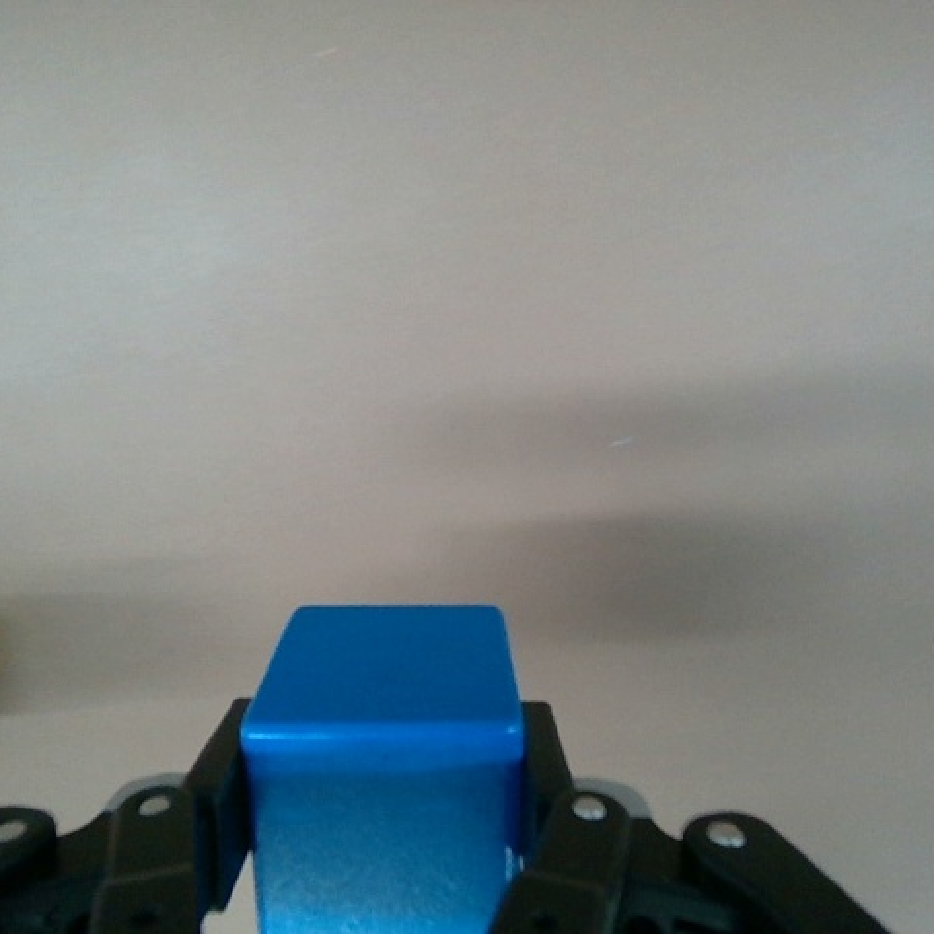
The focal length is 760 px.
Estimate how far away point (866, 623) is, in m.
0.370
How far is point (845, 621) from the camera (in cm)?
37.0
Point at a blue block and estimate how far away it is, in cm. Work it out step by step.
Location: (384, 724)
Endpoints: (248, 770), (520, 770)
Apparent size = 520 - 248 = 272 px
True size: about 4.8 cm
Depth = focal length * true size / apparent size = 760 * 4.8 / 272 = 13.4 cm
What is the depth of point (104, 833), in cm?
11.2
